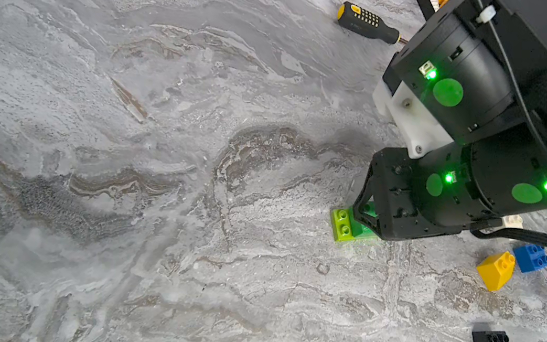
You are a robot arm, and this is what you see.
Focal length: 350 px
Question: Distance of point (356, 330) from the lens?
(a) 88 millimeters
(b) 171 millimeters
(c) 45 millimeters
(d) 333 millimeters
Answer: d

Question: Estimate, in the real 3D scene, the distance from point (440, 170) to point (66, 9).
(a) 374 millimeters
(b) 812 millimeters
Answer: a

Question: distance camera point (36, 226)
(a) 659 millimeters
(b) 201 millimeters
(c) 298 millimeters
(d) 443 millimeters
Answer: c

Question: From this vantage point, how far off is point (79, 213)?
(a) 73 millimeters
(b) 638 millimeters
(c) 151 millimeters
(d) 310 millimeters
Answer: d

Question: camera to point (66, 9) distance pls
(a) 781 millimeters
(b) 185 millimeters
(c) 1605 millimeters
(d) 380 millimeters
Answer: d

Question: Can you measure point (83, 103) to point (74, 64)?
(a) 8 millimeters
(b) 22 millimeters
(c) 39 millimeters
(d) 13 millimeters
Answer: c

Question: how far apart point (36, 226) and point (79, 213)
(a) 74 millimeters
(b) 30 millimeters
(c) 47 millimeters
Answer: b

